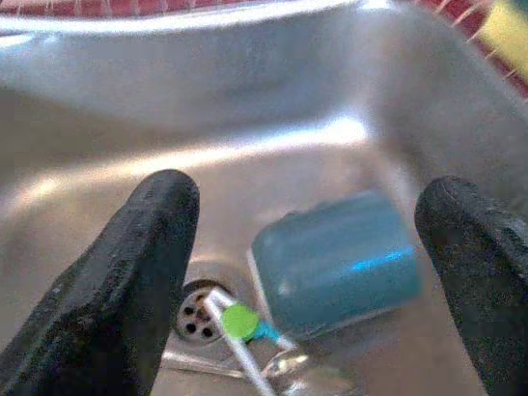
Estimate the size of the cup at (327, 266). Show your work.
Physical span ~ 9.1 cm
Edges: (262, 290), (409, 238)
Span in the image = sqrt((409 - 262)**2 + (290 - 238)**2) = 156 px
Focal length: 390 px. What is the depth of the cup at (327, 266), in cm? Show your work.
Distance = focal length * physical span / span in the image = 390 * 9.1 / 156 = 22.8 cm
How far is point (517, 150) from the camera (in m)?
0.21
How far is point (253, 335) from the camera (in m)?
0.26
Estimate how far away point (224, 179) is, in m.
0.34
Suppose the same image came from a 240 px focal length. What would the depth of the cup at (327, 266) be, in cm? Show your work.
Distance = focal length * physical span / span in the image = 240 * 9.1 / 156 = 14.0 cm
